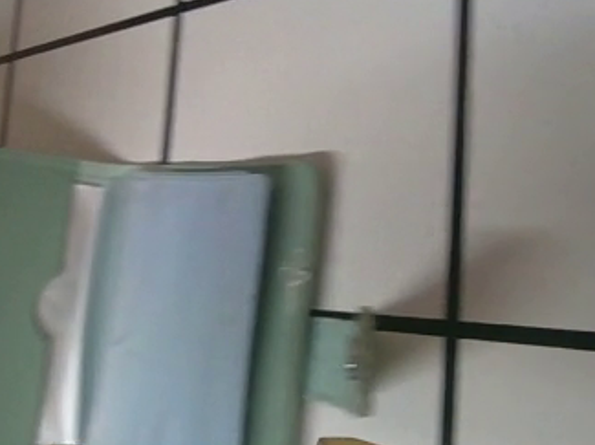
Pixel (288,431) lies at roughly 19 centimetres from the camera.
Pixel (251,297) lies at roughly 20 centimetres from the camera.
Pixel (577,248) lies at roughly 16 centimetres from the camera.
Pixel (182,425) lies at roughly 21 centimetres from the camera.
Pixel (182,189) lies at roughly 22 centimetres from the camera.
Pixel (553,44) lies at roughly 17 centimetres from the camera.
